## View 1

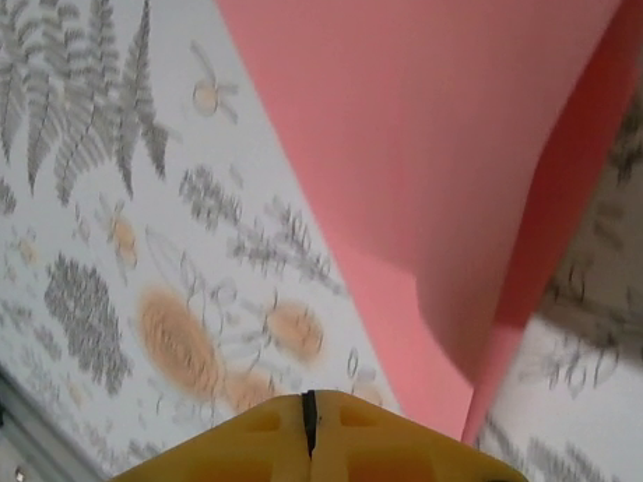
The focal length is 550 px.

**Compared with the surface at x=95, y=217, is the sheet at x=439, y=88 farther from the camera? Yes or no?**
No

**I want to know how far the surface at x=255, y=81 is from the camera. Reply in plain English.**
Somewhere near 12.6 cm.

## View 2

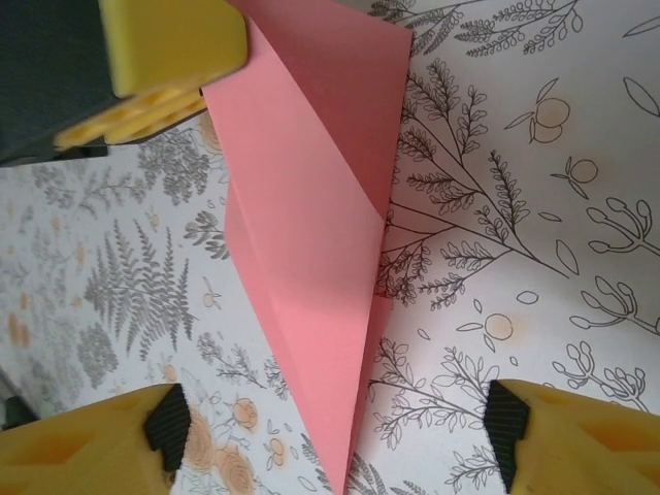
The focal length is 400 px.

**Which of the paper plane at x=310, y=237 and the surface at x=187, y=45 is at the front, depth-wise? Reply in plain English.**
the surface at x=187, y=45

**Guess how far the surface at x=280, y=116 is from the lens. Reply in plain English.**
12.3 cm from the camera.

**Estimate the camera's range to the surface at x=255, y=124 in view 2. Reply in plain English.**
Approximately 12.5 cm.

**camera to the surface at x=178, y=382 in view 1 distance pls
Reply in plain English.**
Approximately 19.5 cm.

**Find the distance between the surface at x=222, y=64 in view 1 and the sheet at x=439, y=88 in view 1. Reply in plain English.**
~5.7 cm

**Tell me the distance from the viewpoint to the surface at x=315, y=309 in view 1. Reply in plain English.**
It's roughly 14.2 cm from the lens.

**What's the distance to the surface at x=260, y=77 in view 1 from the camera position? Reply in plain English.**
Estimated at 12.5 cm.

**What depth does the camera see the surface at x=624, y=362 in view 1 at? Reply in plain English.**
10.1 cm.

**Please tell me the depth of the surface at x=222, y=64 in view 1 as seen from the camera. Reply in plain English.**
It's about 13.1 cm away.

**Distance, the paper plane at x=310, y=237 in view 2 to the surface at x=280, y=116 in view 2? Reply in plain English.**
About 3.9 cm apart.

